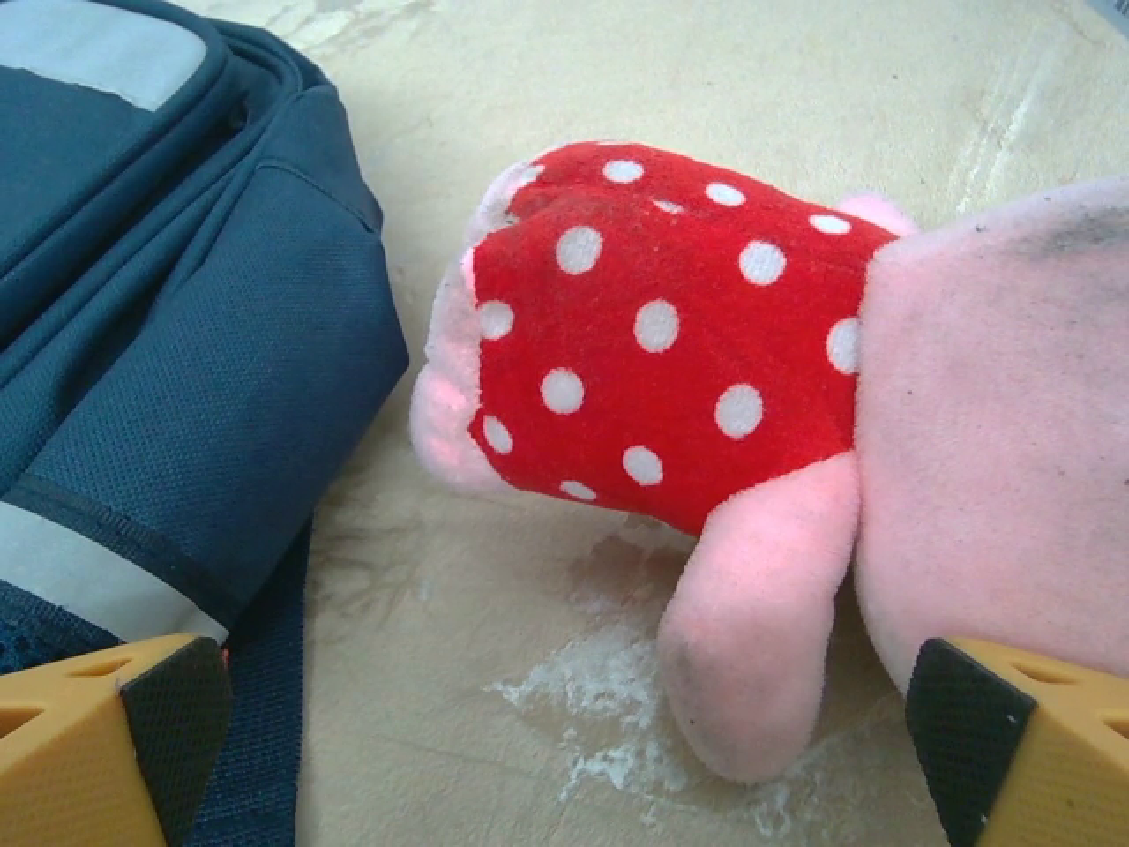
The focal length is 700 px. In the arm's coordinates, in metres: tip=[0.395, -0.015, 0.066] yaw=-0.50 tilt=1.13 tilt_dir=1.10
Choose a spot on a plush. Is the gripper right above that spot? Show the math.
Plush: pixel (688, 353)
Spot straight below the gripper: (585, 757)
Offset right in the picture ≈ 0.021 m
Offset up in the picture ≈ 0.048 m
Picture right, in the arm's axes = (cos(yaw), sin(yaw)) = (cos(-0.50), sin(-0.50)) = (0.878, -0.479)
Picture up, in the arm's axes = (-sin(yaw), cos(yaw)) = (0.479, 0.878)
Move = offset right × picture right + offset up × picture up = 0.021 × (0.878, -0.479) + 0.048 × (0.479, 0.878) = (0.041, 0.032) m
Goal = tip + move = (0.395, -0.015) + (0.041, 0.032) = (0.436, 0.017) m
Length of the move = √(0.041² + 0.032²) = 0.052 m
Lined up (within 0.02 m)? 0.052 ≥ 0.02, so no
